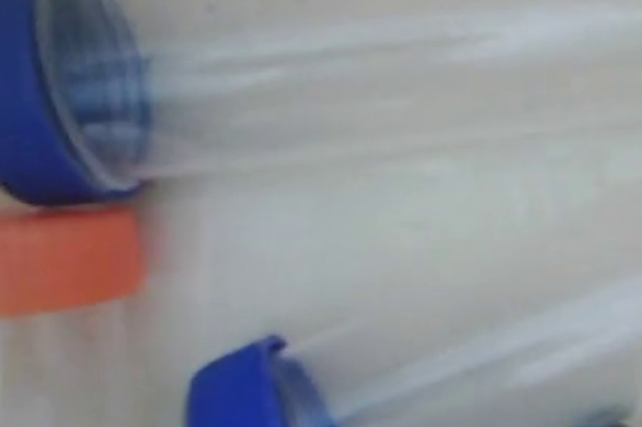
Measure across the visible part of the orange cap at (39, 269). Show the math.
Actual size ≈ 1.4 cm
Edges: (37, 213), (41, 311)
Size in the image = √((41 − 37)² + (311 − 213)²) = 98 px
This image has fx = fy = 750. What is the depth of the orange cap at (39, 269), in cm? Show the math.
Depth = focal length × actual size / size in the image = 750 × 1.4 / 98 = 10.7 cm
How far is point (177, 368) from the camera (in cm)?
12.7
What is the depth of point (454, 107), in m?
0.120
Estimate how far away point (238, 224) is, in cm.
12.4
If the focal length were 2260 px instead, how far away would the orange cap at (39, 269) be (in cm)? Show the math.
Depth = focal length × actual size / size in the image = 2260 × 1.4 / 98 = 32.3 cm
